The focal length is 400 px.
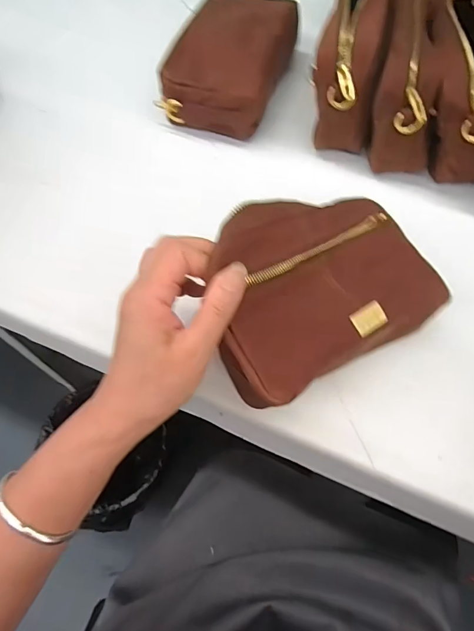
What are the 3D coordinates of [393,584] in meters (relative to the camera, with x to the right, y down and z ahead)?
(0.169, 0.292, 0.426)

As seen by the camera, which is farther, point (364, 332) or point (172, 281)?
point (364, 332)

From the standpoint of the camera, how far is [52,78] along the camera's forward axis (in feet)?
1.61

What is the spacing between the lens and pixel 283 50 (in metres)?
0.47

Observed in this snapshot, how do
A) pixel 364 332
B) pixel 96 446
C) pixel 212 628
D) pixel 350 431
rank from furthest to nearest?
pixel 212 628
pixel 350 431
pixel 364 332
pixel 96 446

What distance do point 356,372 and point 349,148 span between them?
25.7cm

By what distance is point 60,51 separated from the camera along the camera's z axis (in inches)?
20.23

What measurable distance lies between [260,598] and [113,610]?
14.6 centimetres

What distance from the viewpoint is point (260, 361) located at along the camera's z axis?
0.26m

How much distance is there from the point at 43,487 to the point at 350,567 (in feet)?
1.19

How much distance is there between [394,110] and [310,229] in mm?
170

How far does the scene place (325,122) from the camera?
16.77 inches

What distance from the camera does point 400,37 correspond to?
0.38 meters

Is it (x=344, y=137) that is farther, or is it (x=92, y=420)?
(x=344, y=137)

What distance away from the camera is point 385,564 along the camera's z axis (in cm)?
44.6

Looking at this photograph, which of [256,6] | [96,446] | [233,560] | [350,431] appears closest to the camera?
[96,446]

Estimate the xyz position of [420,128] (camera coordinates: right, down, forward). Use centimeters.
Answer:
(17.2, -17.5, 38.1)

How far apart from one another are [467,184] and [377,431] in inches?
12.05

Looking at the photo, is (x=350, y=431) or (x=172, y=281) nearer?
(x=172, y=281)

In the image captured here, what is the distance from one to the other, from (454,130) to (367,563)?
0.46 metres

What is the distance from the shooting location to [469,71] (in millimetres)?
350

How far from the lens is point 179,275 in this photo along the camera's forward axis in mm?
253

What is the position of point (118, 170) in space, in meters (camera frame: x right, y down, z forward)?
(-0.135, -0.165, 0.469)
